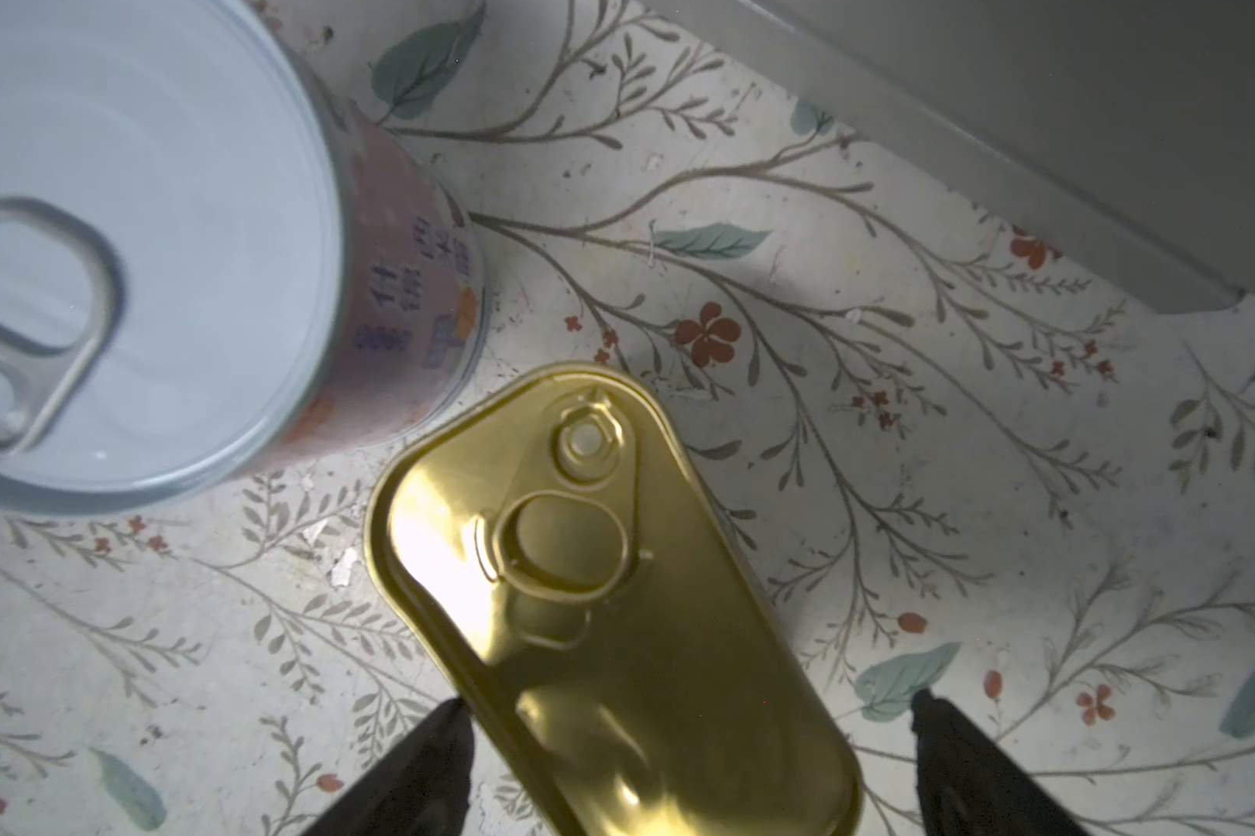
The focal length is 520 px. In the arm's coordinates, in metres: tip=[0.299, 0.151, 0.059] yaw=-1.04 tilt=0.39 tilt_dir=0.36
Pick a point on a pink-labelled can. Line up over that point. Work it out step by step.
Pink-labelled can: pixel (233, 266)
Where the gripper would land: (692, 724)
Gap right in the image ≈ -0.064 m
Gap up in the image ≈ 0.073 m
Image right, in the arm's axes = (cos(yaw), sin(yaw)) = (cos(-1.04), sin(-1.04)) = (0.506, -0.862)
Image up, in the arm's axes = (-sin(yaw), cos(yaw)) = (0.862, 0.506)
Move = gap right × image right + gap up × image up = -0.064 × (0.506, -0.862) + 0.073 × (0.862, 0.506) = (0.031, 0.092) m
Goal = tip + move = (0.299, 0.151) + (0.031, 0.092) = (0.330, 0.243) m
Distance to move = √(0.031² + 0.092²) = 0.097 m
Lined up before moving (within 0.02 m)? 0.097 ≥ 0.02, so no
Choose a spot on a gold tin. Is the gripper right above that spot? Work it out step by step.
Gold tin: pixel (553, 560)
Where the gripper would land: (692, 724)
Gap right in the image ≈ -0.024 m
Gap up in the image ≈ 0.029 m
Image right, in the arm's axes = (cos(yaw), sin(yaw)) = (cos(-1.04), sin(-1.04)) = (0.506, -0.862)
Image up, in the arm's axes = (-sin(yaw), cos(yaw)) = (0.862, 0.506)
Move = gap right × image right + gap up × image up = -0.024 × (0.506, -0.862) + 0.029 × (0.862, 0.506) = (0.013, 0.035) m
Goal = tip + move = (0.299, 0.151) + (0.013, 0.035) = (0.312, 0.186) m
Distance to move = √(0.013² + 0.035²) = 0.037 m
Lined up (within 0.02 m)? 0.037 ≥ 0.02, so no
